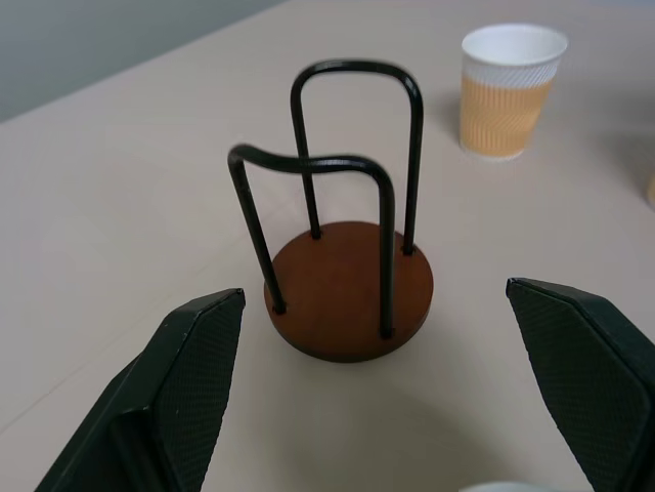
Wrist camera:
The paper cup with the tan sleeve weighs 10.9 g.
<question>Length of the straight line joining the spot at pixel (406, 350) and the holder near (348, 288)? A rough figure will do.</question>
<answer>about 5 cm</answer>
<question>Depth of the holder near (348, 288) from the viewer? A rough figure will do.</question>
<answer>about 24 cm</answer>
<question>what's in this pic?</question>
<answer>A gripper's view of a light table holding a round brown stand with two upright black loops, plus a paper cup with a tan sleeve.</answer>
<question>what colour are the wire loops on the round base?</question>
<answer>The loops are black.</answer>
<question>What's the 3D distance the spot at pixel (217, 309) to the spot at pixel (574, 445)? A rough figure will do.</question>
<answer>about 8 cm</answer>
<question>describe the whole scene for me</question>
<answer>Two dark gripper fingers reach in from the lower left and lower right over a pale tabletop. Between them, further ahead, is a round brown base with two black wire loops standing up from it. A white paper cup with a ribbed tan sleeve sits behind it to the right, and other objects are cut off at the right and bottom edges.</answer>
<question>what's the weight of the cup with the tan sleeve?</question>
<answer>10.9 g</answer>
